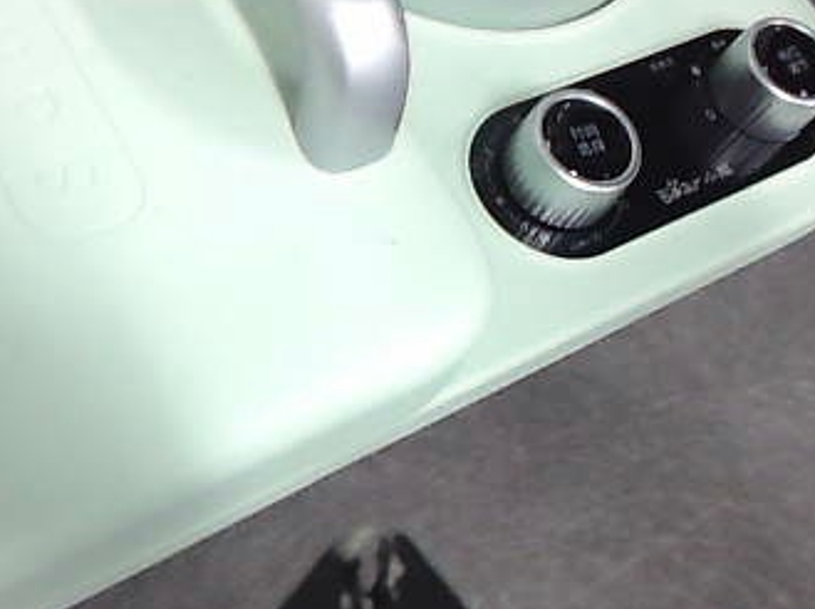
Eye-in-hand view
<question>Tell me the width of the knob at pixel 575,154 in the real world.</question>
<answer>3.2cm.</answer>
